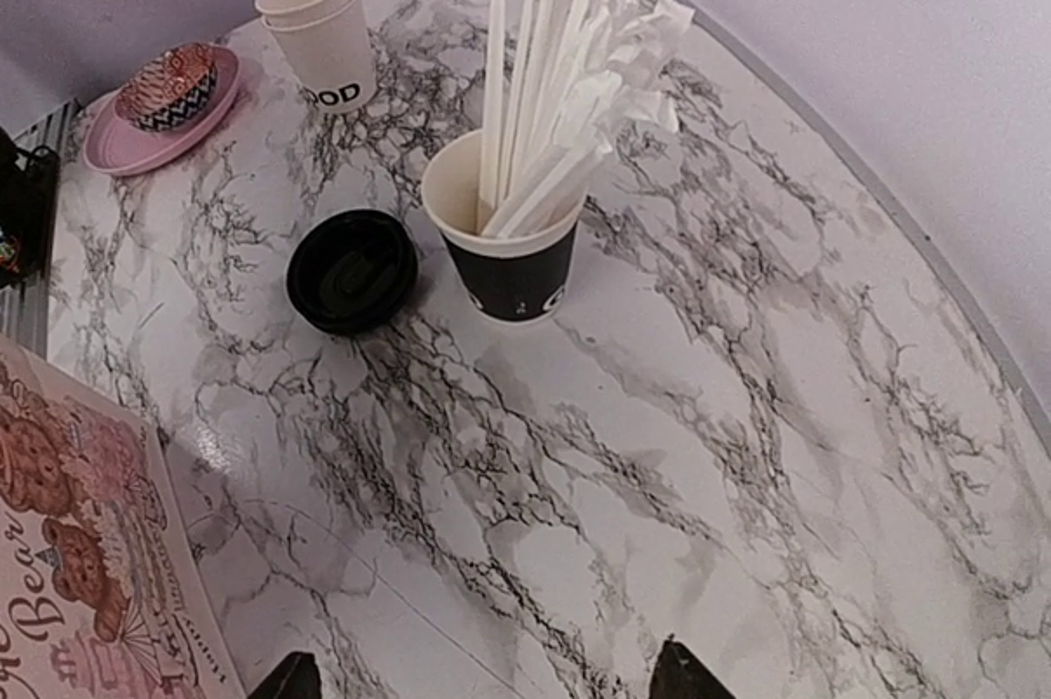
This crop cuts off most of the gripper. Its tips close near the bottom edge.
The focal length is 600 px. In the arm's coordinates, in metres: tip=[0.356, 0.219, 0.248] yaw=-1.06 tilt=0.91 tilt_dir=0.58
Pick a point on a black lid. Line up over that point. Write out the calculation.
Black lid: pixel (352, 270)
Going straight down, the gripper lands at: (525, 659)
Offset right in the picture ≈ -0.109 m
Offset up in the picture ≈ 0.254 m
Picture right, in the arm's axes = (cos(yaw), sin(yaw)) = (cos(-1.06), sin(-1.06)) = (0.489, -0.872)
Picture up, in the arm's axes = (-sin(yaw), cos(yaw)) = (0.872, 0.489)
Move = offset right * picture right + offset up * picture up = -0.109 * (0.489, -0.872) + 0.254 * (0.872, 0.489) = (0.168, 0.219) m
Target = tip + move = (0.356, 0.219) + (0.168, 0.219) = (0.524, 0.438) m
Length of the move = sqrt(0.168^2 + 0.219^2) = 0.276 m
Lined up to begin with (within 0.02 m)? 0.276 >= 0.02, so no
